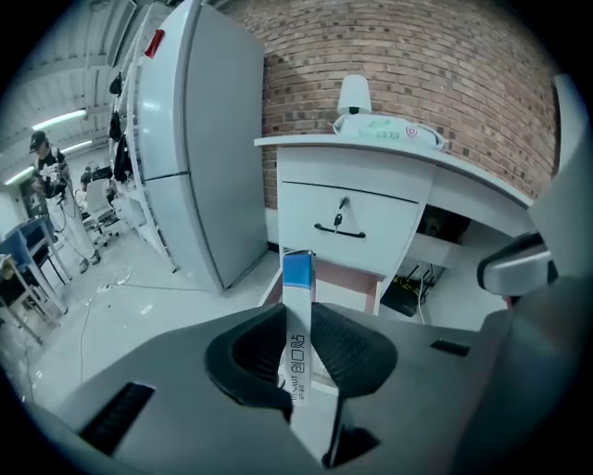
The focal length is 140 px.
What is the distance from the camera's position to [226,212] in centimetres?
66.6

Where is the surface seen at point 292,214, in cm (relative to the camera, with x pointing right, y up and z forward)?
(-0.8, 4.8, 35.5)

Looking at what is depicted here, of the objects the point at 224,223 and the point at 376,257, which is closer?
the point at 376,257

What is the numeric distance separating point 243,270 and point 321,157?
2.811 feet

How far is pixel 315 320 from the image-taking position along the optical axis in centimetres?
8.9

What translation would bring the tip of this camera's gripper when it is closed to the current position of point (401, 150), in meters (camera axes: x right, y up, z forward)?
(0.148, 0.176, 0.049)

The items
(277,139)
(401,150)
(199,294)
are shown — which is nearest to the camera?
(401,150)

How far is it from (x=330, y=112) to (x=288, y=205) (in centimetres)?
69.4

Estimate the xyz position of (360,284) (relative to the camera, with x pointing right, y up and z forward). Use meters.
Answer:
(0.203, -0.158, 0.398)

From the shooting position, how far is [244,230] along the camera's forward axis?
83.1 centimetres

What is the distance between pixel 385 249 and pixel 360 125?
0.852ft

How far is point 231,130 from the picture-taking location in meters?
0.541

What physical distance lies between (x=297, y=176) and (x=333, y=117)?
0.641 meters

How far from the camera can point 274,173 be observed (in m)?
0.911

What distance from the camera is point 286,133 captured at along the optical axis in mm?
762

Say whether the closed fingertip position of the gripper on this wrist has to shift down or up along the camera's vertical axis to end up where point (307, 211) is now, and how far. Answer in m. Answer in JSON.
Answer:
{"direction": "up", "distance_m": 0.106}

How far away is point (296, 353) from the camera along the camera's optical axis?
0.312 ft

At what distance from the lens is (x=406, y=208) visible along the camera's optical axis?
23.8 centimetres

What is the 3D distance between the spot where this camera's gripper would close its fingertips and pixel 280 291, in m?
0.353

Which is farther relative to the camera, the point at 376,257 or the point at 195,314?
the point at 195,314

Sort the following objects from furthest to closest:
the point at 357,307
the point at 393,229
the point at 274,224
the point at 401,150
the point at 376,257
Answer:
the point at 274,224 > the point at 357,307 > the point at 376,257 > the point at 393,229 > the point at 401,150

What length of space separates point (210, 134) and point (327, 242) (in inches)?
24.40

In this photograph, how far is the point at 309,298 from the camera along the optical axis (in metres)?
0.098

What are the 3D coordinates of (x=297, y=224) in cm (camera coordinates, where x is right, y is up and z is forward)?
(0.6, 2.2, 36.1)

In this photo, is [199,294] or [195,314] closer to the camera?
[195,314]

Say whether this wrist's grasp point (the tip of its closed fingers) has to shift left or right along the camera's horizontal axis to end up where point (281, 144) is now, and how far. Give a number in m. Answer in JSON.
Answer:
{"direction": "left", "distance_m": 0.035}

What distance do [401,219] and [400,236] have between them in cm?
3.9
